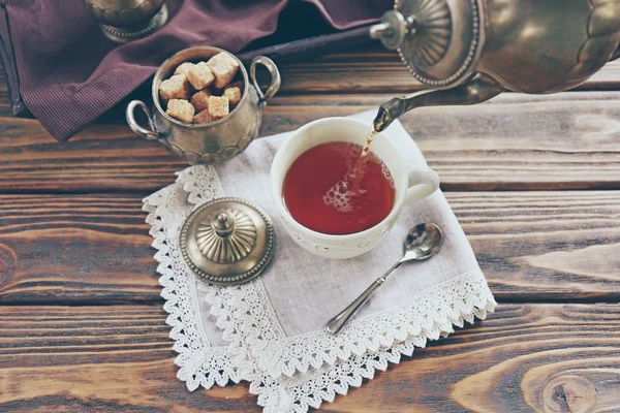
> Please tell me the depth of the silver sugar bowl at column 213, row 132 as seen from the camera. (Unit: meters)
0.668 m.
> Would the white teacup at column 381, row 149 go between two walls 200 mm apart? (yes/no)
Yes.
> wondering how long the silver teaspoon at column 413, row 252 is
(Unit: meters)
0.117 m.
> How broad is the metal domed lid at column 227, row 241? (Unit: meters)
0.072 m.
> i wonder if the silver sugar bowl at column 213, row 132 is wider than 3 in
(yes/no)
Yes.
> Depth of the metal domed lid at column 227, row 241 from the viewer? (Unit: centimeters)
67.5 cm.
